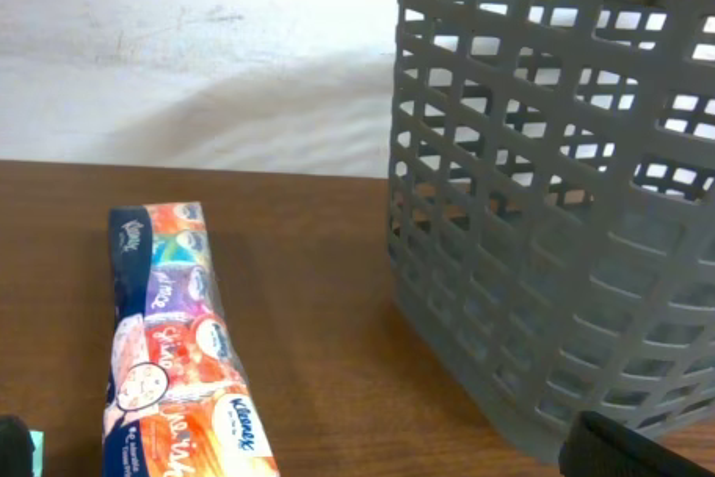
Input: How far are you from the long colourful tissue pack @ (192, 476)? Measure from the fingertips.
Output: 14.5cm.
